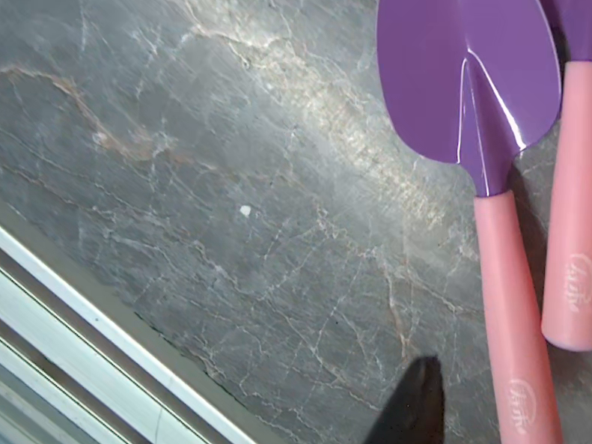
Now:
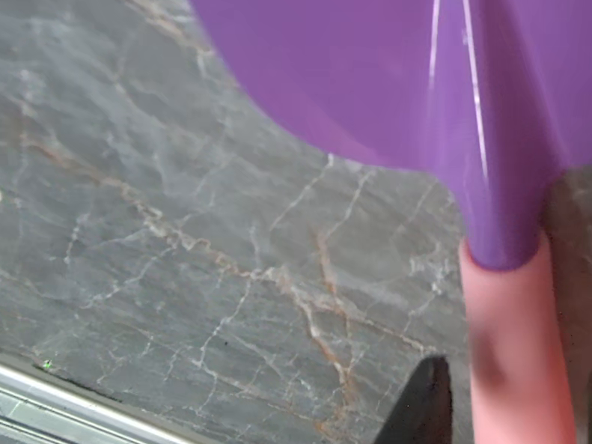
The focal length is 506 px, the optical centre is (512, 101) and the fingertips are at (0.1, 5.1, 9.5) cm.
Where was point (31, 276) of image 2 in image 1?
[239, 274]
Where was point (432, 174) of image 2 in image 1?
[460, 170]
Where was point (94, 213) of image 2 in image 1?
[293, 217]
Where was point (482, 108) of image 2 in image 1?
[479, 125]
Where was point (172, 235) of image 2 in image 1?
[328, 228]
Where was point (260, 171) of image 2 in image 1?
[382, 179]
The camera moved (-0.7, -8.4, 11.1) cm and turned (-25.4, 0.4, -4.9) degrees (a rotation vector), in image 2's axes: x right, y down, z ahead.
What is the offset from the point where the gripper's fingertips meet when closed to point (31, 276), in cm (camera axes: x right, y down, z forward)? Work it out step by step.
Match in image 1: (239, 274)
Lens distortion: small
With the camera's turn undone = (239, 274) rotated by (25.4, -0.4, 4.9) degrees = (241, 21)
Parallax in y = 21 - 276 = -255 px
Pixels from centre = 21 - 101 = -80 px
Depth = (focal length · move down - pixels from centre · move ahead) / parallax = (506 · (-8.4) - (-80) · 11.1) / (-255) = (-4250.4 - (-888)) / (-255) = -3362.4 / (-255) = 13.2 cm
Right of the camera ≈ -12.6 cm
Down from the camera ≈ 4.3 cm
From the fingertips = (right, down, depth) - fingertips = (-12.6, 4.3, 13.2) - (0.1, 5.1, 9.5) = (-12.7, -0.8, 3.7) cm
Is that point where the fingertips would close? no
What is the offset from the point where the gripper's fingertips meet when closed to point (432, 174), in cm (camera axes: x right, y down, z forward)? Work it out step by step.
Match in image 1: (460, 170)
Lens distortion: small
With the camera's turn undone = (460, 170) rotated by (25.4, -0.4, 4.9) degrees = (458, -65)
Parallax in y = -65 - 174 = -239 px
Pixels from centre = -65 - 101 = -166 px
Depth = (focal length · move down - pixels from centre · move ahead) / parallax = (506 · (-8.4) - (-166) · 11.1) / (-239) = (-4250.4 - (-1842.6)) / (-239) = -2407.8 / (-239) = 10.1 cm
Right of the camera = (x - centre x) · depth / focal length = (432 - 512) · 10.1 / 506 = -1.6 cm
Down from the camera = (y - centre y) · depth / focal length = (174 - 101) · 10.1 / 506 = 1.5 cm
From the fingertips = (right, down, depth) - fingertips = (-1.6, 1.5, 10.1) - (0.1, 5.1, 9.5) = (-1.7, -3.6, 0.6) cm
Is that point where the fingertips would close? no
